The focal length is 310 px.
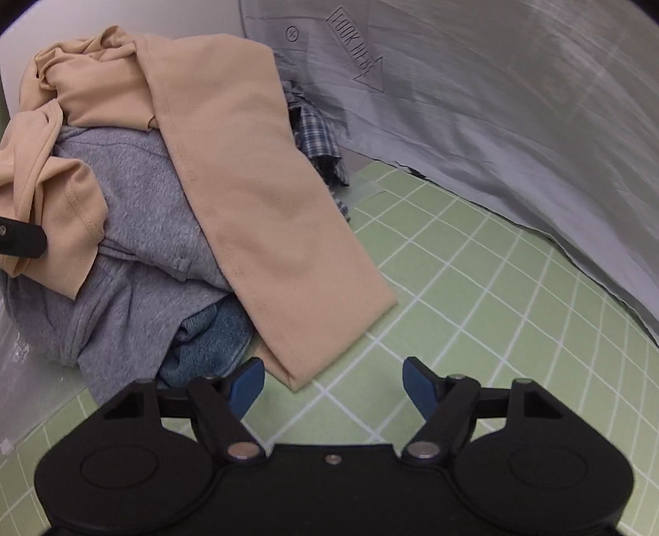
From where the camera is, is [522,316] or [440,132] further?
[440,132]

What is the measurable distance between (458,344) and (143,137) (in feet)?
0.838

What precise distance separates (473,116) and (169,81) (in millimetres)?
290

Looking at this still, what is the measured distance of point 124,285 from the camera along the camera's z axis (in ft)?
0.508

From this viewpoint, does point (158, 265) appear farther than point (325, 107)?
No

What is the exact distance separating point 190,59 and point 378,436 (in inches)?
11.40

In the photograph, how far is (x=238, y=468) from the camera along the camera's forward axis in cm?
5.0

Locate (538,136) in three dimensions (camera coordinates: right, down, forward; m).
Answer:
(0.199, -0.147, 0.227)

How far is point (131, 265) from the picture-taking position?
0.519 ft

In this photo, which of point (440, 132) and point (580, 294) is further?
point (440, 132)

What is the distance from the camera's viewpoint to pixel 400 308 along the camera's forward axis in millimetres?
204

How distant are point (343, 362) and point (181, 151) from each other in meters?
0.168

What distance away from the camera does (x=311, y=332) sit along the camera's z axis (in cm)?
18.1

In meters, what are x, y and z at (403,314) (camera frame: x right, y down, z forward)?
(0.045, 0.018, 0.201)

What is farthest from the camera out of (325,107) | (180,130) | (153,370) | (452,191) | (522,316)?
(325,107)

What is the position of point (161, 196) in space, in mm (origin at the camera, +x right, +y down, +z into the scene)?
(-108, -55, 161)

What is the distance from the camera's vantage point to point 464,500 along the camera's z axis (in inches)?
1.60

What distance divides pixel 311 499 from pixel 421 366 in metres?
0.083

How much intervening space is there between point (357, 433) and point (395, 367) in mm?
46

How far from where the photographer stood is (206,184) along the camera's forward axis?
17.4 cm

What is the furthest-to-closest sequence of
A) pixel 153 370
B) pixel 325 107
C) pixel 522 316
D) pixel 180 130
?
pixel 325 107, pixel 522 316, pixel 180 130, pixel 153 370

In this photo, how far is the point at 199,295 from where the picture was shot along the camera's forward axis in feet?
0.551

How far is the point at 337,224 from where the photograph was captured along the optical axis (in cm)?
21.5
